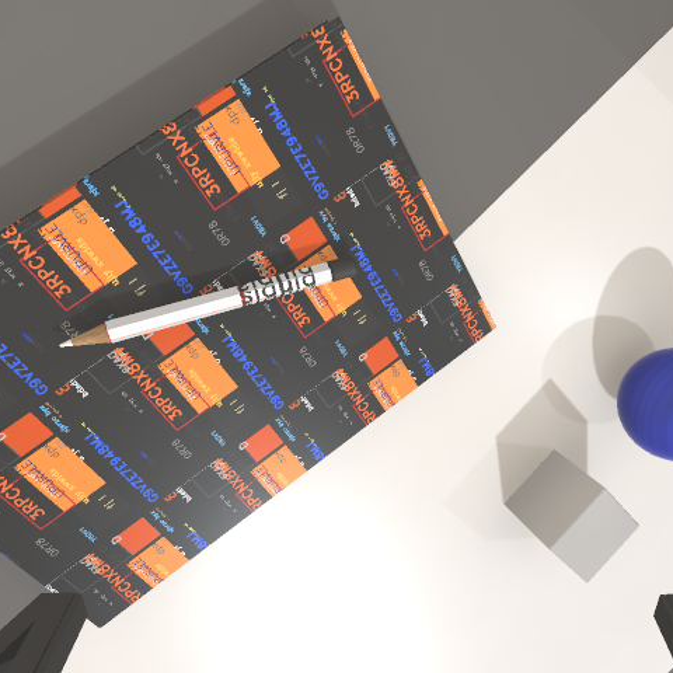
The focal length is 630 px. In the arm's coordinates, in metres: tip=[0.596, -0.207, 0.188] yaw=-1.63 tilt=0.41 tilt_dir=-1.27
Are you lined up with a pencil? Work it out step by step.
Pencil: at (216, 302)
Going straight down, the gripper lands at: (216, 315)
Gap right in the picture ~ 0.000 m
Gap up in the picture ~ 0.007 m
Picture right, in the arm's axes = (cos(yaw), sin(yaw)) = (cos(-1.63), sin(-1.63)) = (-0.059, -0.998)
Picture up, in the arm's axes = (-sin(yaw), cos(yaw)) = (0.998, -0.059)
Move = gap right * picture right + gap up * picture up = 0.000 * (-0.059, -0.998) + 0.007 * (0.998, -0.059) = (0.007, 0.000) m
Goal = tip + move = (0.596, -0.207) + (0.007, 0.000) = (0.603, -0.207) m
Length of the move = sqrt(0.007**2 + 0.000**2) = 0.007 m
Lined up (within 0.02 m)? 0.007 < 0.02, so yes
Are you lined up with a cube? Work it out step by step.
Cube: at (572, 515)
Going straight down, the gripper lands at: (216, 315)
Gap right in the picture ~ 0.155 m
Gap up in the picture ~ -0.112 m
Picture right, in the arm's axes = (cos(yaw), sin(yaw)) = (cos(-1.63), sin(-1.63)) = (-0.059, -0.998)
Picture up, in the arm's axes = (-sin(yaw), cos(yaw)) = (0.998, -0.059)
Move = gap right * picture right + gap up * picture up = 0.155 * (-0.059, -0.998) + (-0.112) * (0.998, -0.059) = (-0.121, -0.148) m
Goal = tip + move = (0.596, -0.207) + (-0.121, -0.148) = (0.475, -0.355) m
Length of the move = sqrt((-0.121)**2 + (-0.148)**2) = 0.191 m
Lined up (within 0.02 m)? 0.191 >= 0.02, so no
